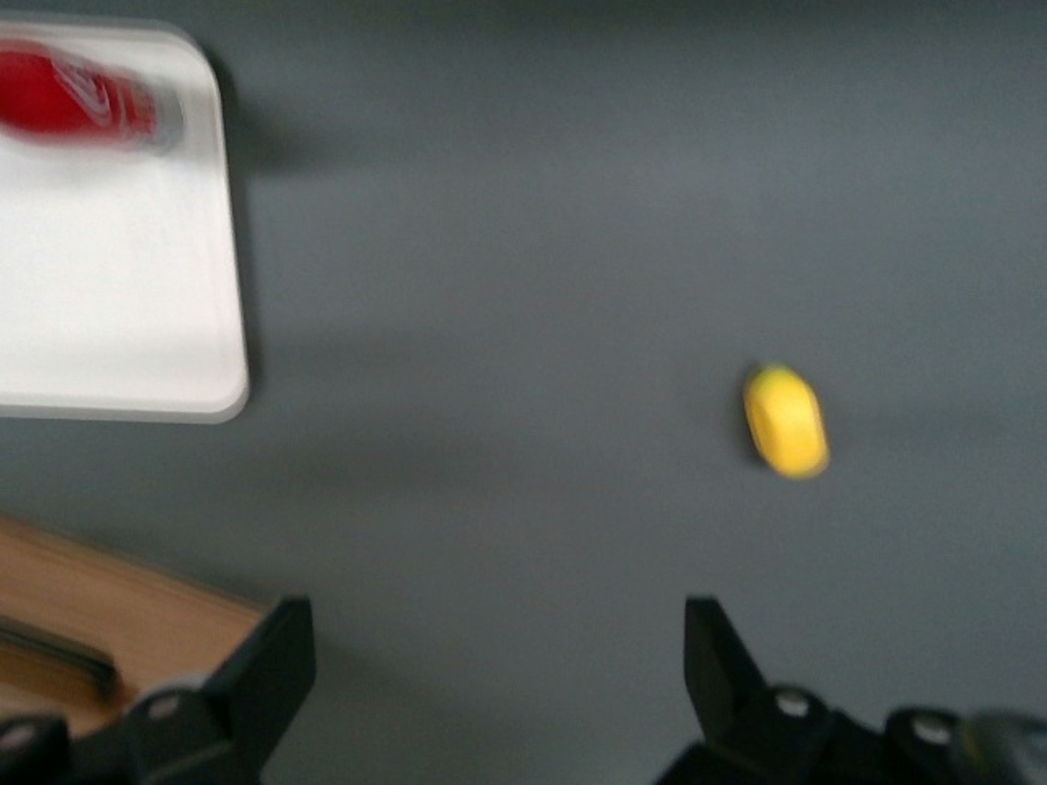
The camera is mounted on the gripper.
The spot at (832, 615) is 0 inches above the work surface.
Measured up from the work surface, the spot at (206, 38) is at 0 inches.
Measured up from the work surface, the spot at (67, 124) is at 4 inches.
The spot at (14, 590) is 3 inches above the work surface.
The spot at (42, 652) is 4 inches above the work surface.
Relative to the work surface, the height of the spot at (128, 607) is 2 inches.
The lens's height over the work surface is 18 inches.
